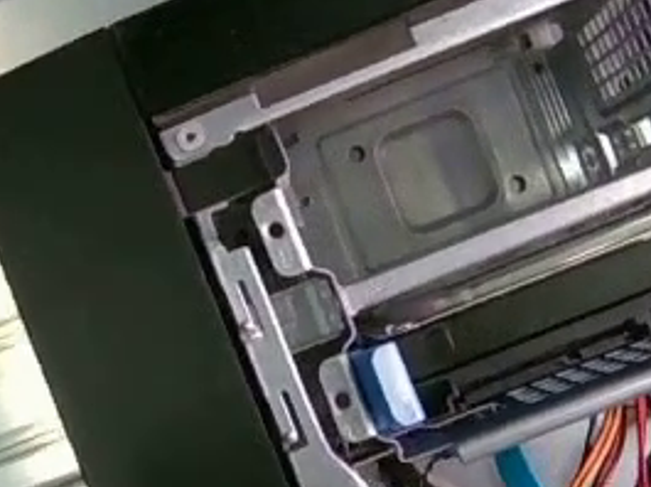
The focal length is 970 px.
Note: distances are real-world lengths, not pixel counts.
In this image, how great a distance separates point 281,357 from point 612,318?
70 mm

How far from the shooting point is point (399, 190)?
1.179ft

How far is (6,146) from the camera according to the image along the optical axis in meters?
0.182

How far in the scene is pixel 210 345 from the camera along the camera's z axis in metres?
0.181

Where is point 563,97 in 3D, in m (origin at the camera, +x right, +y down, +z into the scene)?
(0.084, -0.052, 0.361)

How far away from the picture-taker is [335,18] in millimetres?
184

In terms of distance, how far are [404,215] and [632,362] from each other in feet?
0.523

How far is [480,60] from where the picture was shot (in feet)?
1.187

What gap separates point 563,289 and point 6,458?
9.32 inches

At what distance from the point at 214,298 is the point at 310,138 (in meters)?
0.180

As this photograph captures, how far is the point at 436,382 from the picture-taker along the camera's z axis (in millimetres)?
201

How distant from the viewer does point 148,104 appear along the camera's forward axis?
0.184 meters

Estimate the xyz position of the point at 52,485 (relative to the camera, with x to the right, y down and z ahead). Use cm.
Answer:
(-10.3, 9.1, 35.4)

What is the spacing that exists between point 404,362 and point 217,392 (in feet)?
0.138

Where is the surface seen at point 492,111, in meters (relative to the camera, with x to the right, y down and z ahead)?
(0.059, -0.047, 0.362)

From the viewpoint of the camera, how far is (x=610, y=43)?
320 mm

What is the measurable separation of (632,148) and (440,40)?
0.169 meters

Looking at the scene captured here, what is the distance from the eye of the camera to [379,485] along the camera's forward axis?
0.984ft
